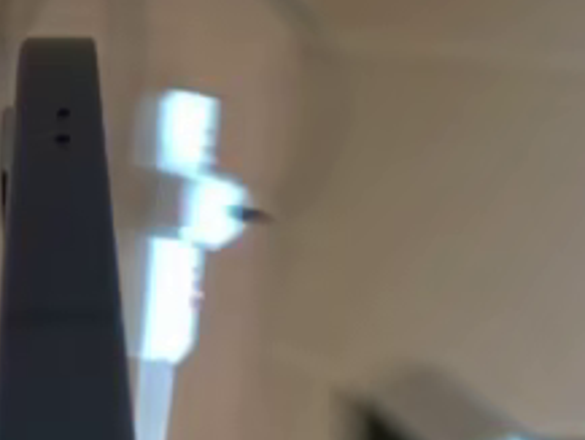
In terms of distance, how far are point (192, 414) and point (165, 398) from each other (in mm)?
107

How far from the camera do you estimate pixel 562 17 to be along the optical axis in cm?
95.1

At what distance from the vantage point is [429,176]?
1.016 meters

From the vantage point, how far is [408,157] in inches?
40.10

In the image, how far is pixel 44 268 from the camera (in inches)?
3.43

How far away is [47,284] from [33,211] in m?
0.012

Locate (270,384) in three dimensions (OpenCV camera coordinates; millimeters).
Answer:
(-32, 202, 1117)

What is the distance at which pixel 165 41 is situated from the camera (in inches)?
24.80

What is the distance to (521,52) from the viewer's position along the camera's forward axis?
3.171 ft

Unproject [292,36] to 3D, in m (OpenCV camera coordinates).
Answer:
(-0.004, -0.201, 0.984)

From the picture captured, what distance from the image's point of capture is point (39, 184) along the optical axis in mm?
97

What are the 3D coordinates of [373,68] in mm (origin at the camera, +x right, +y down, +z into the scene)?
(83, -167, 1009)

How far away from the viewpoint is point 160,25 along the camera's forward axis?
614mm

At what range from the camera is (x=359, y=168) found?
3.400ft
